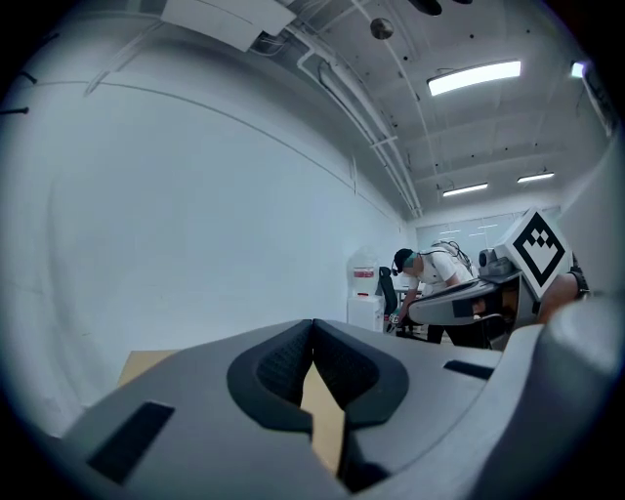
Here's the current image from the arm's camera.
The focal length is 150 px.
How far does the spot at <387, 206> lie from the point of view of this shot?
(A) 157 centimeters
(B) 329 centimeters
B
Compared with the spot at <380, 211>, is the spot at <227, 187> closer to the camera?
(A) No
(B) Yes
B
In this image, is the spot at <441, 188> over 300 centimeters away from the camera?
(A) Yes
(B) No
A
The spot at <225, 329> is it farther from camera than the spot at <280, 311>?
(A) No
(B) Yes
A
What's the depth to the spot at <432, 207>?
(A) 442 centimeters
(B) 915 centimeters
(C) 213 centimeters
A
